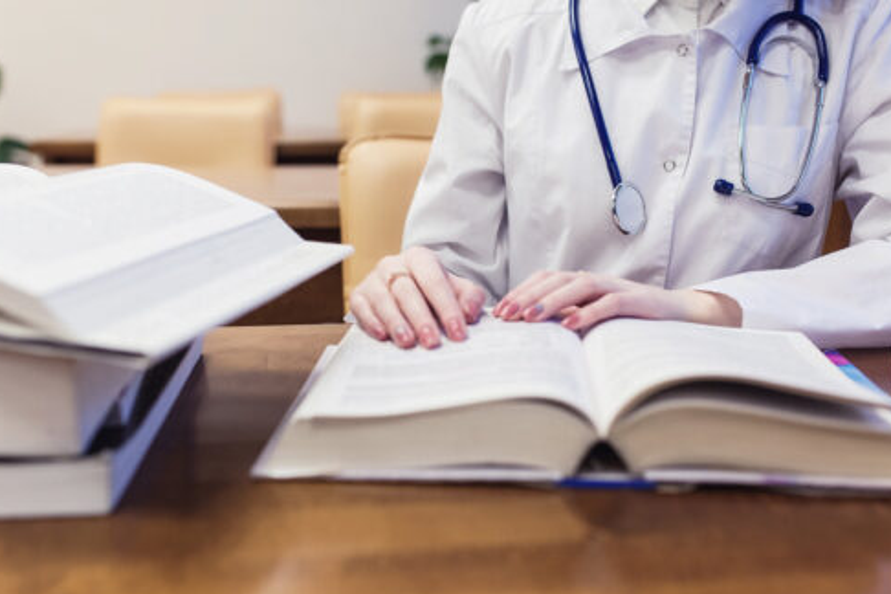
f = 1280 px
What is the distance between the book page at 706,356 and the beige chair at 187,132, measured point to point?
About 1.99 meters
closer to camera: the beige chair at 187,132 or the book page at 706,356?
The book page
